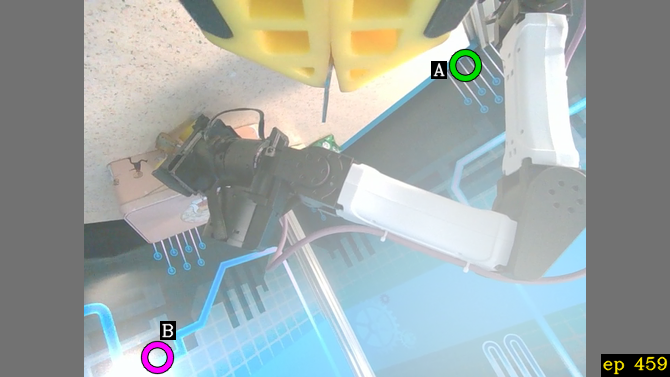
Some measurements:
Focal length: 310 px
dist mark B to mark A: 91.7 centimeters
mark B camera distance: 56.5 centimeters
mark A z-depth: 75.4 centimeters
